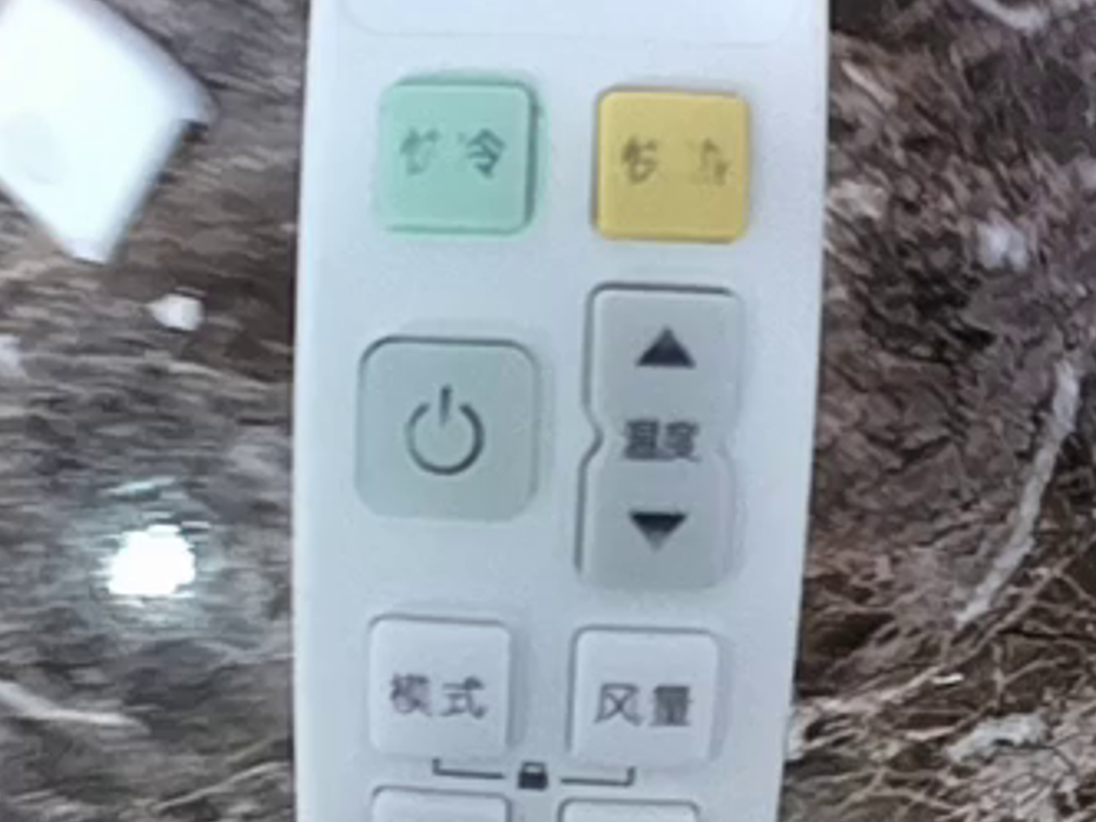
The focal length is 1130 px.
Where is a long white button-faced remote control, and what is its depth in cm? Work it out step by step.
Position in the image: (569, 31)
Endpoints: (297, 388), (812, 402)
Size in pixels = √((812 − 297)² + (402 − 388)²) = 515 px
Real size ≈ 4.0 cm
Depth = focal length × real size / size in pixels = 1130 × 4.0 / 515 = 8.8 cm
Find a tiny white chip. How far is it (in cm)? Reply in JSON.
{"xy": [64, 100], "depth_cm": 18.4}
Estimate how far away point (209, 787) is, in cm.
17.8
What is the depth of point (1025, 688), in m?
0.152
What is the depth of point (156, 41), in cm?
18.4
